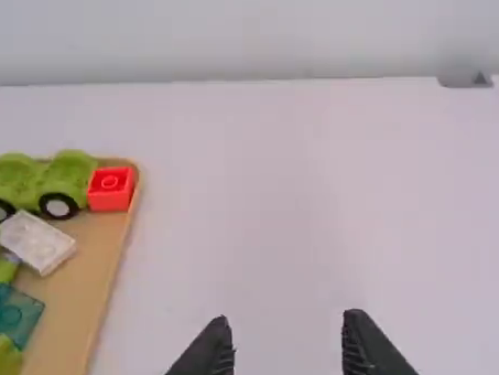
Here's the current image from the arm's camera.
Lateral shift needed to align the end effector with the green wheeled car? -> left: 21.1 cm
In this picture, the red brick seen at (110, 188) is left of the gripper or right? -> left
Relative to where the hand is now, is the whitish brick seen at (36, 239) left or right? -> left
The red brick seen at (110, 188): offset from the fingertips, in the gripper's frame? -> left: 14.6 cm / down: 8.9 cm / forward: 24.5 cm
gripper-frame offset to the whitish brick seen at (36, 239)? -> left: 18.9 cm / down: 10.9 cm / forward: 19.9 cm
